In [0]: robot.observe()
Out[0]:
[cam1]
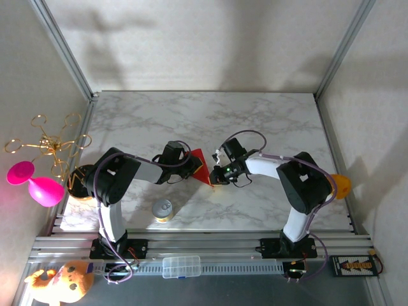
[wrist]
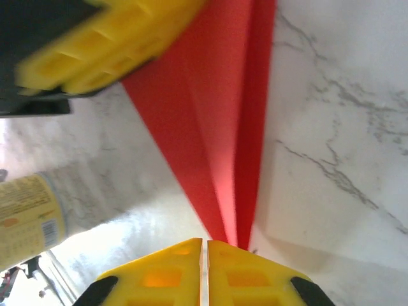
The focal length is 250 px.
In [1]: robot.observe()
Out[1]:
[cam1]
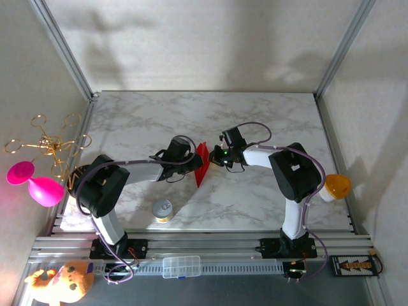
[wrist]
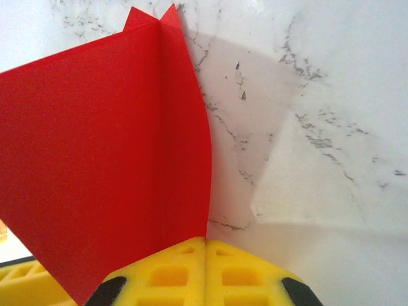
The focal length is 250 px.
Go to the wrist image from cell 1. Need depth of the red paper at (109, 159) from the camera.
It's 89 millimeters away.
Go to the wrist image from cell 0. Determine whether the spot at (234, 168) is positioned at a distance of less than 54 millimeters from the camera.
No
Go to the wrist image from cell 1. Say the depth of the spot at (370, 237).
About 67 millimeters.
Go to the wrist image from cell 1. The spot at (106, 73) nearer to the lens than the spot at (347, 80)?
No
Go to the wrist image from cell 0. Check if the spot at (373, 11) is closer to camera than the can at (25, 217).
Yes
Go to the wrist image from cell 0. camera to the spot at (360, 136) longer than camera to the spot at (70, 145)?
No
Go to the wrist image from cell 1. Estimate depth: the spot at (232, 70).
About 86 millimeters from the camera.
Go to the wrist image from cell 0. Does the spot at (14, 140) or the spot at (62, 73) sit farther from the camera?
The spot at (14, 140), it's more distant.
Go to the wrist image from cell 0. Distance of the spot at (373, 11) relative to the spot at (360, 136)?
Best guess: 31 millimeters.
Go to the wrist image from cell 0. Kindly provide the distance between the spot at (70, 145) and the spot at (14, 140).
138 millimeters
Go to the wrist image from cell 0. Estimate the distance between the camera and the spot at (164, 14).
It's about 74 millimeters away.
